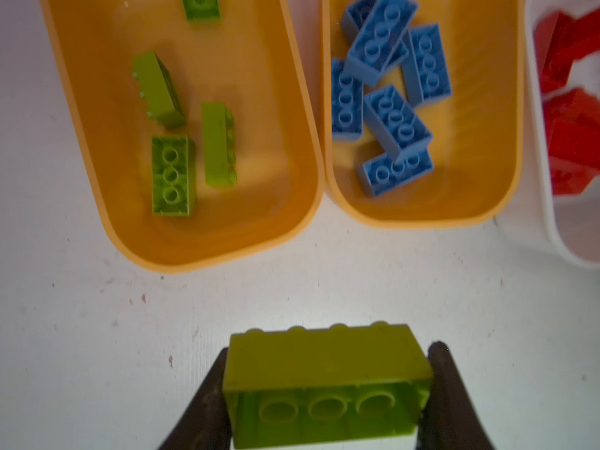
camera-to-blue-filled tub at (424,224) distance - 20.5 cm
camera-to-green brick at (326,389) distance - 7.6 cm
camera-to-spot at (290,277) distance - 25.7 cm
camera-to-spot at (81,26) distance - 18.0 cm
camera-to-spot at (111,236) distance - 16.8 cm
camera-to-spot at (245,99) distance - 23.7 cm
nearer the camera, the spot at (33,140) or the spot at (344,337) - The spot at (344,337)
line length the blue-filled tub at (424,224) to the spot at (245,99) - 18.9 cm
